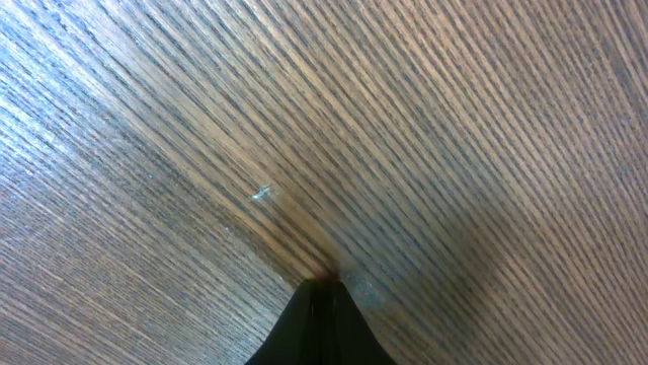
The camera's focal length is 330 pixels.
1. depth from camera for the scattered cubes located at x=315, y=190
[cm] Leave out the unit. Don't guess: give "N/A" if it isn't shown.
N/A
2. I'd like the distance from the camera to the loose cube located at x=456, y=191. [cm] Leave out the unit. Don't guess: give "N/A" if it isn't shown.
N/A
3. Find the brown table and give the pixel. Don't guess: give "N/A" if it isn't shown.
x=457, y=121
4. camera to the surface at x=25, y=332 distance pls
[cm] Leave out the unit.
8.9
